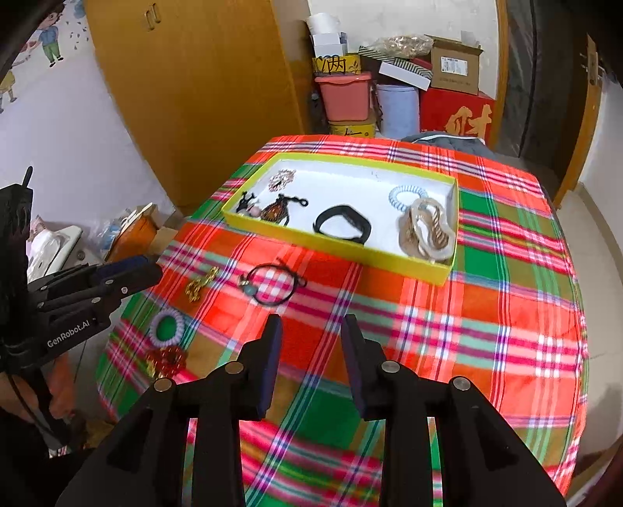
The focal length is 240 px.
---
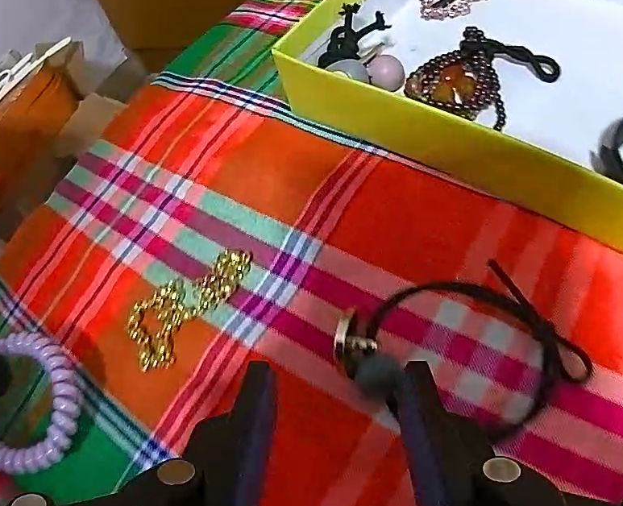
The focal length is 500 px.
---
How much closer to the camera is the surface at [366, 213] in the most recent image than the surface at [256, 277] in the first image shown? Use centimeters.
9.1 cm

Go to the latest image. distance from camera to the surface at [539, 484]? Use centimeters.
7.2 cm

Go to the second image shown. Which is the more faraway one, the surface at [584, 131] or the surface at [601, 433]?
The surface at [584, 131]

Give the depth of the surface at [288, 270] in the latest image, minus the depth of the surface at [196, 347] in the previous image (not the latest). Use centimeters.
-5.3 cm

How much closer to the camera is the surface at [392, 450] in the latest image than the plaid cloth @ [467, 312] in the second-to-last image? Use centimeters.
6.2 cm

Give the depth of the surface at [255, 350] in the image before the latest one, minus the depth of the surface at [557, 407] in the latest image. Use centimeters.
-2.8 cm

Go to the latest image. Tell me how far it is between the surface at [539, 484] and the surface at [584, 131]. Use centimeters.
13.7 cm

